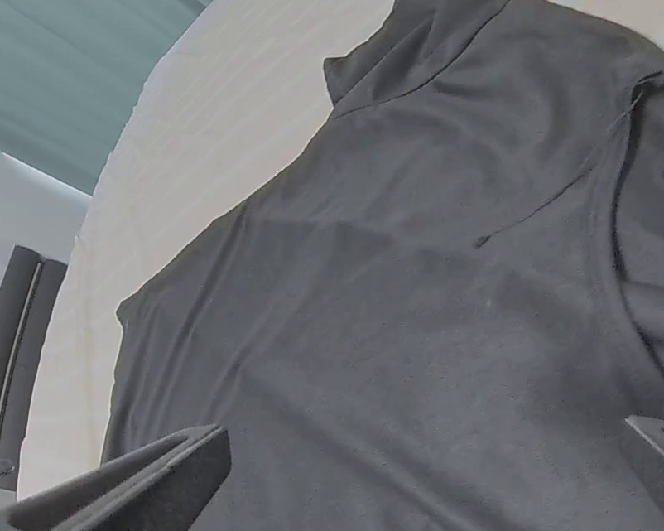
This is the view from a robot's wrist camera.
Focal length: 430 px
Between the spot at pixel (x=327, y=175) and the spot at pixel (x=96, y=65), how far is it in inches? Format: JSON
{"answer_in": 76.5}
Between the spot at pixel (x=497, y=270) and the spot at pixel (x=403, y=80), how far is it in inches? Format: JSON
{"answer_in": 6.6}
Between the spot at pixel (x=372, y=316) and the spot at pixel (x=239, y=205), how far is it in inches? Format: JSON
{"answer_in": 8.3}
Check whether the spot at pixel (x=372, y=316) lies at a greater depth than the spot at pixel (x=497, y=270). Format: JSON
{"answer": true}
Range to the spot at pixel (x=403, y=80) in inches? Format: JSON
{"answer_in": 11.2}
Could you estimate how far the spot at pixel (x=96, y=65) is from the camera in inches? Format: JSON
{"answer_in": 67.7}
